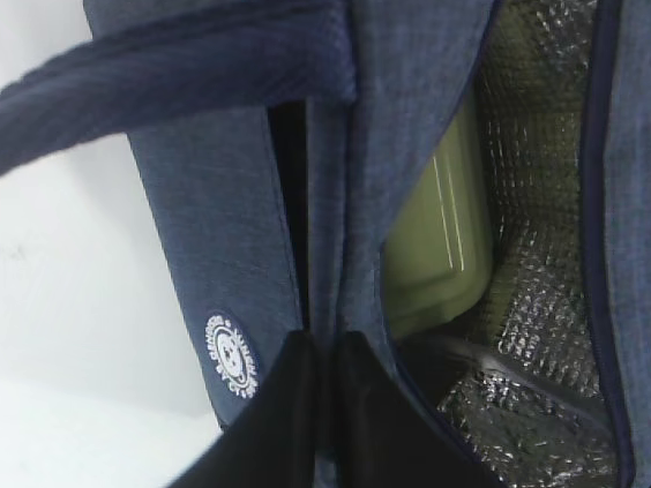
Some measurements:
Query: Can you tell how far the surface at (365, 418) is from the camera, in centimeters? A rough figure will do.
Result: around 8 centimeters
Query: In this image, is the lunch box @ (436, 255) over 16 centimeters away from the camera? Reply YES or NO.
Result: YES
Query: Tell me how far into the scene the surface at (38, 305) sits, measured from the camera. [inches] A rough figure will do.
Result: around 10 inches
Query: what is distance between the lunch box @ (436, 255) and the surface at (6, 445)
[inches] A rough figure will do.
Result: around 8 inches
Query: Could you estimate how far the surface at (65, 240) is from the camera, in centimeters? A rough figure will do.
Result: around 26 centimeters
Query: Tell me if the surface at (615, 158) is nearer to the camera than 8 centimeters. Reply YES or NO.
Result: NO
